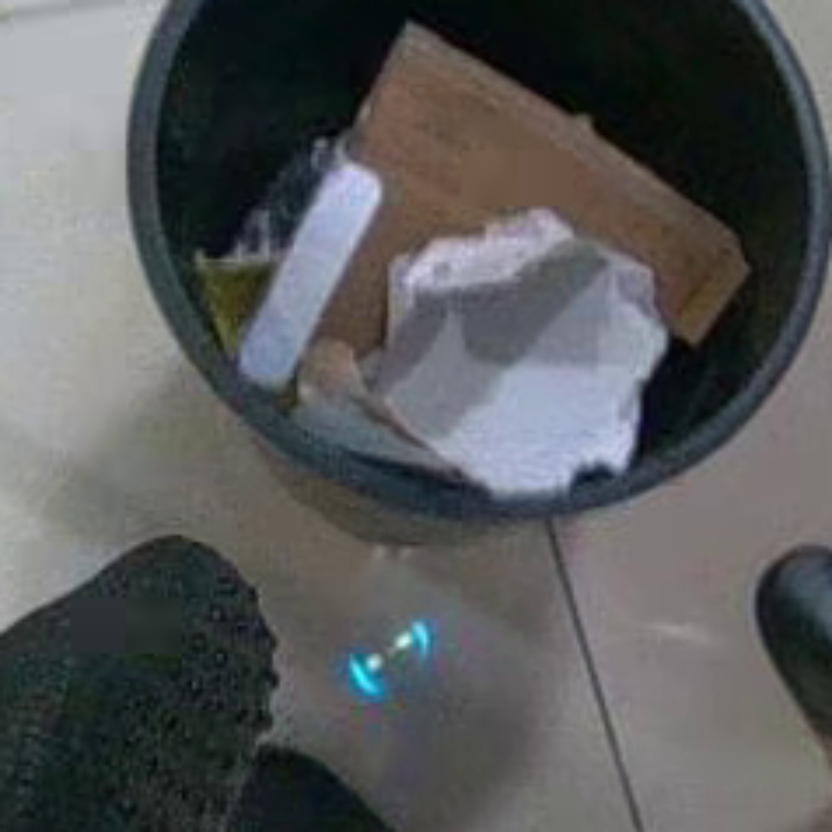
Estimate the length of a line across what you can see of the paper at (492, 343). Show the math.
True span ~ 10.6 cm
Edges: (390, 312), (641, 388)
Span in the image = sqrt((641 - 390)**2 + (388 - 312)**2) = 262 px
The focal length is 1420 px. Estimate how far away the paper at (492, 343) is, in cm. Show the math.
Distance = focal length * true span / span in the image = 1420 * 10.6 / 262 = 57.5 cm
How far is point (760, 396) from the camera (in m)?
0.530
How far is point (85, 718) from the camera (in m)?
0.075
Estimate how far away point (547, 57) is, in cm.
61.8
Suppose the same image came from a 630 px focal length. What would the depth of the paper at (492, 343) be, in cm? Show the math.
Distance = focal length * true span / span in the image = 630 * 10.6 / 262 = 25.5 cm
